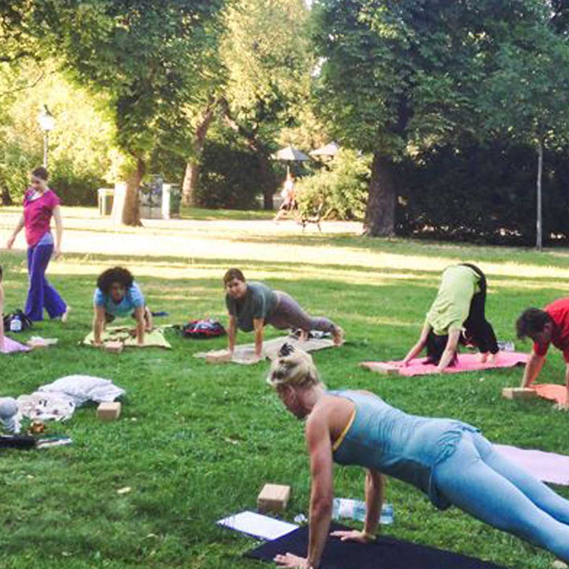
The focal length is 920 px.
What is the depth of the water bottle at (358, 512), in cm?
566.8
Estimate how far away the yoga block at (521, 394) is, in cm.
863.3
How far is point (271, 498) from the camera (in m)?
5.68
